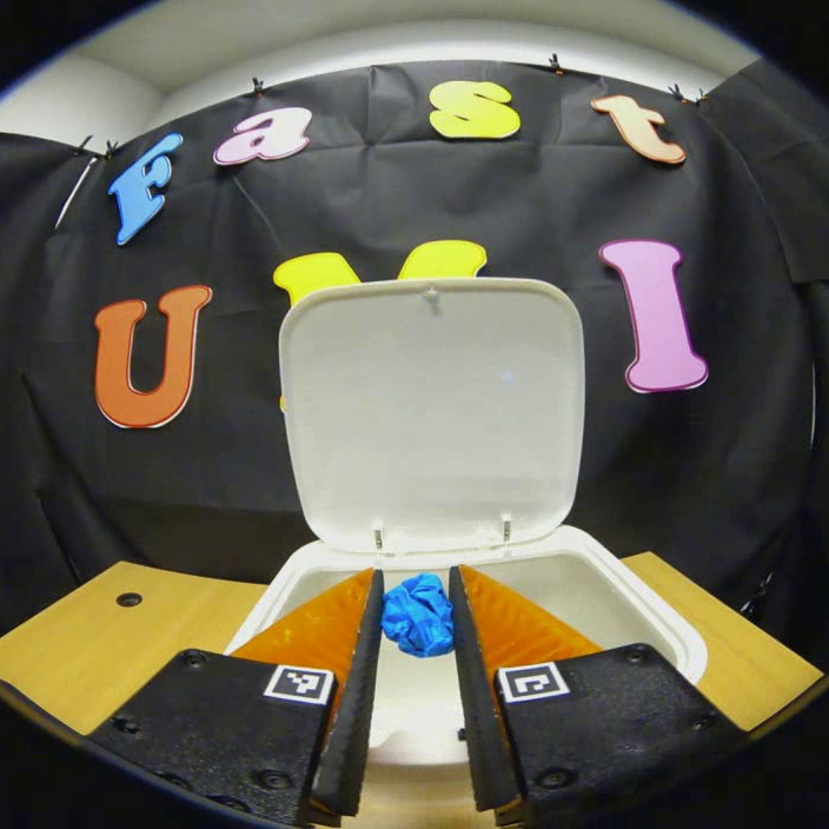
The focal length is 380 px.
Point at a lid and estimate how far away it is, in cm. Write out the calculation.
Location: (429, 362)
Edge pixels: (286, 423), (583, 406)
Size in pixels = √((583 − 286)² + (423 − 406)²) = 297 px
True size ≈ 18.9 cm
Depth = focal length × true size / size in pixels = 380 × 18.9 / 297 = 24.2 cm
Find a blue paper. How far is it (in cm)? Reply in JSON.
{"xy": [418, 609], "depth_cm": 12.1}
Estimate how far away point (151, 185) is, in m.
0.519
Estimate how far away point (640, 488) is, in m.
0.589
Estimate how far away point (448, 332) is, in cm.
21.9
